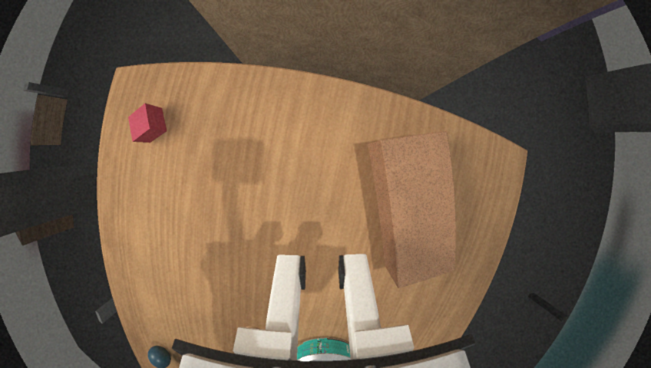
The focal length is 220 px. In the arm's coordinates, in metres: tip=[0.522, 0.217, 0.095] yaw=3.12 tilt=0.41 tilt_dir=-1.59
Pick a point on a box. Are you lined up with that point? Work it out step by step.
Box: at (415, 205)
Spot straight below the gripper: (321, 224)
Gap right in the picture ≈ 0.072 m
Gap up in the picture ≈ 0.026 m
Picture right, in the arm's axes = (cos(yaw), sin(yaw)) = (cos(3.12), sin(3.12)) = (-1.000, 0.022)
Picture up, in the arm's axes = (-sin(yaw), cos(yaw)) = (-0.022, -1.000)
Move = gap right * picture right + gap up * picture up = 0.072 * (-1.000, 0.022) + 0.026 * (-0.022, -1.000) = (-0.073, -0.024) m
Target = tip + move = (0.522, 0.217) + (-0.073, -0.024) = (0.449, 0.193) m
Distance to move = sqrt((-0.073)^2 + (-0.024)^2) = 0.077 m
Lined up (within 0.02 m)? 0.077 >= 0.02, so no
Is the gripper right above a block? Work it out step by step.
Block: at (147, 123)
Spot straight below the gripper: (321, 224)
Gap right in the picture ≈ -0.171 m
Gap up in the picture ≈ 0.102 m
Picture right, in the arm's axes = (cos(yaw), sin(yaw)) = (cos(3.12), sin(3.12)) = (-1.000, 0.022)
Picture up, in the arm's axes = (-sin(yaw), cos(yaw)) = (-0.022, -1.000)
Move = gap right * picture right + gap up * picture up = -0.171 * (-1.000, 0.022) + 0.102 * (-0.022, -1.000) = (0.169, -0.106) m
Target = tip + move = (0.522, 0.217) + (0.169, -0.106) = (0.691, 0.111) m
Distance to move = sqrt(0.169^2 + (-0.106)^2) = 0.199 m
Lined up (within 0.02 m)? 0.199 >= 0.02, so no
